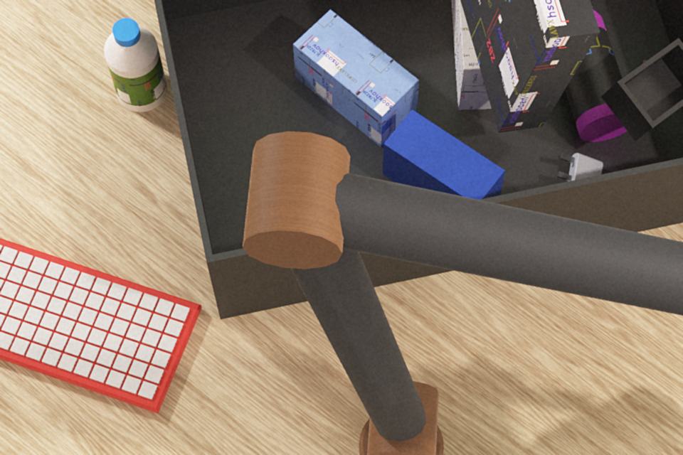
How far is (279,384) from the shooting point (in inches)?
66.78

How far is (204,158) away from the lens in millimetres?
1803

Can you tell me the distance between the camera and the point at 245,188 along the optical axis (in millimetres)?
1787

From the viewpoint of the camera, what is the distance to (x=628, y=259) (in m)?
1.091

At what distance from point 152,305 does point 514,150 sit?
0.455m

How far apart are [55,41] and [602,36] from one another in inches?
25.72

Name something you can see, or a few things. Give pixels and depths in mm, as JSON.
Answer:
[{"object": "bottle", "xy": [135, 66], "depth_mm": 1739}, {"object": "plug", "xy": [580, 167], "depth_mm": 1763}]

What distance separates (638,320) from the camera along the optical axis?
1.722m

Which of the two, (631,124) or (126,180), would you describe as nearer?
(631,124)

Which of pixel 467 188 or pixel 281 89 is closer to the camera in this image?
pixel 467 188

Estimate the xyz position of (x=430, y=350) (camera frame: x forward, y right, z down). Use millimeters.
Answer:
(1710, 99, 136)

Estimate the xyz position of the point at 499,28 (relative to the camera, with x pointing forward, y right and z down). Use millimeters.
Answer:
(1649, 169, -213)

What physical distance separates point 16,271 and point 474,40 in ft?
1.888

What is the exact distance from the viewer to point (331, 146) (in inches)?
41.82

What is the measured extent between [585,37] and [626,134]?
1.008ft

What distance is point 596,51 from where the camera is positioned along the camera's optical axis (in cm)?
177.9

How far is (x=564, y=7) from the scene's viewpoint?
5.018ft

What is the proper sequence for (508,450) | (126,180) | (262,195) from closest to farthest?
(262,195) → (508,450) → (126,180)
